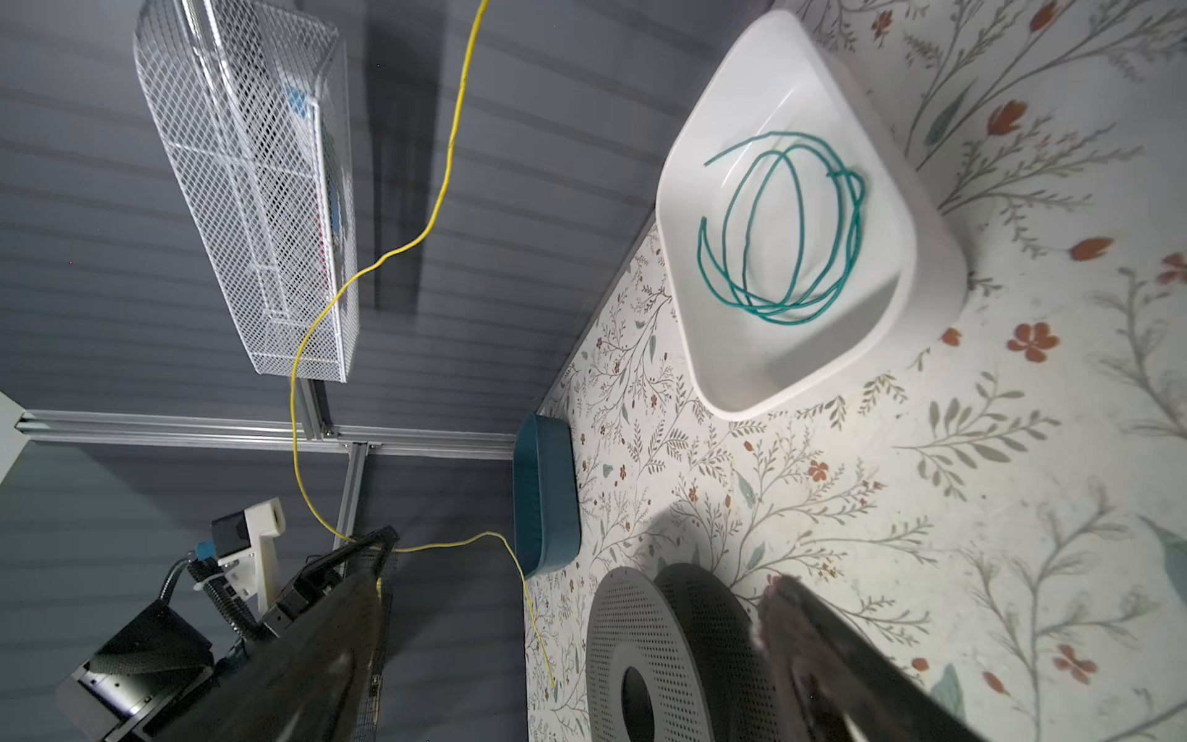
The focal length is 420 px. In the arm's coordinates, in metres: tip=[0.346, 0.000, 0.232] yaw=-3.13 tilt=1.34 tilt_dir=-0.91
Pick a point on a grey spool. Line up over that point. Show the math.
Grey spool: pixel (669, 629)
Spot straight below the gripper: (1069, 578)
Offset right in the image ≈ -0.202 m
Offset up in the image ≈ -0.038 m
Image right, in the arm's axes = (cos(yaw), sin(yaw)) = (cos(-3.13), sin(-3.13)) = (-1.000, -0.012)
Image up, in the arm's axes = (-sin(yaw), cos(yaw)) = (0.012, -1.000)
Move = offset right · image right + offset up · image up = -0.202 · (-1.000, -0.012) + (-0.038) · (0.012, -1.000) = (0.202, 0.040) m
Target = tip + move = (0.346, 0.000) + (0.202, 0.040) = (0.548, 0.040) m
Length of the move = √(0.202² + 0.040²) = 0.206 m
Lined up before moving (within 0.02 m)? 0.206 ≥ 0.02, so no
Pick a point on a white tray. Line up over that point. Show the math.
White tray: pixel (760, 364)
Spot straight below the gripper: (1069, 578)
Offset right in the image ≈ -0.121 m
Offset up in the image ≈ 0.136 m
Image right, in the arm's axes = (cos(yaw), sin(yaw)) = (cos(-3.13), sin(-3.13)) = (-1.000, -0.012)
Image up, in the arm's axes = (-sin(yaw), cos(yaw)) = (0.012, -1.000)
Move = offset right · image right + offset up · image up = -0.121 · (-1.000, -0.012) + 0.136 · (0.012, -1.000) = (0.123, -0.135) m
Target = tip + move = (0.346, 0.000) + (0.123, -0.135) = (0.469, -0.135) m
Length of the move = √(0.123² + (-0.135)²) = 0.183 m
Lined up before moving (within 0.02 m)? 0.183 ≥ 0.02, so no
